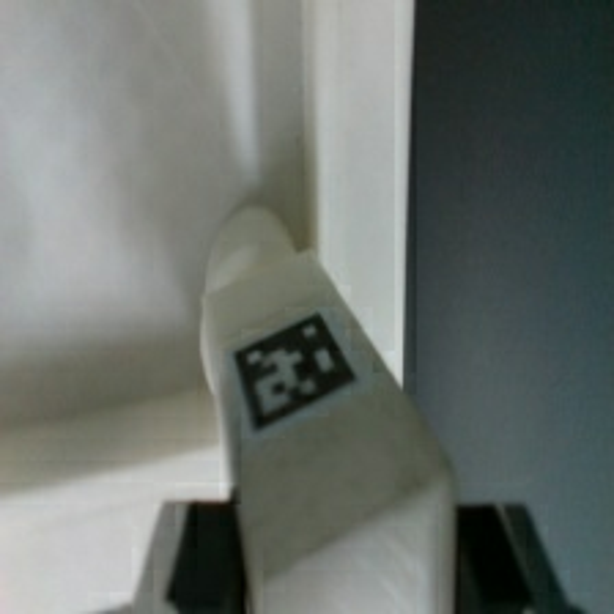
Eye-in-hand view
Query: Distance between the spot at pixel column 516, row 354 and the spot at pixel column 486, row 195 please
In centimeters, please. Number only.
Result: 4.3
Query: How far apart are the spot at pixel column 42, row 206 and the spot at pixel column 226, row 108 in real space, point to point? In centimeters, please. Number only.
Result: 5.8
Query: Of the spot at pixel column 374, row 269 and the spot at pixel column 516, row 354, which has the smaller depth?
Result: spot at pixel column 374, row 269
